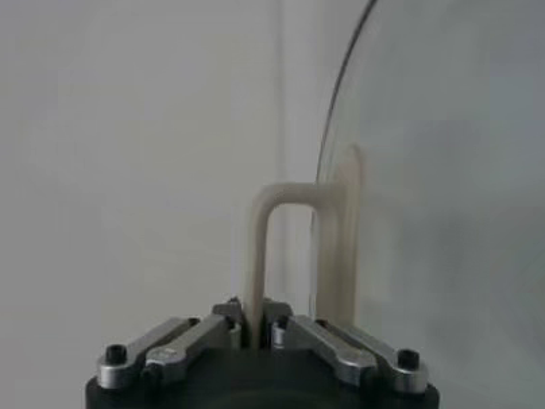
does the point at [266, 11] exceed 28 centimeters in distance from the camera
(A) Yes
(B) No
A
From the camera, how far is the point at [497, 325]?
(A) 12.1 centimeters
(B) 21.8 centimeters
B
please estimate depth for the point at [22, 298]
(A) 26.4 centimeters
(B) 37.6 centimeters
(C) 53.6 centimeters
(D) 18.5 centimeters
C
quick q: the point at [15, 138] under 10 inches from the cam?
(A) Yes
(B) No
B
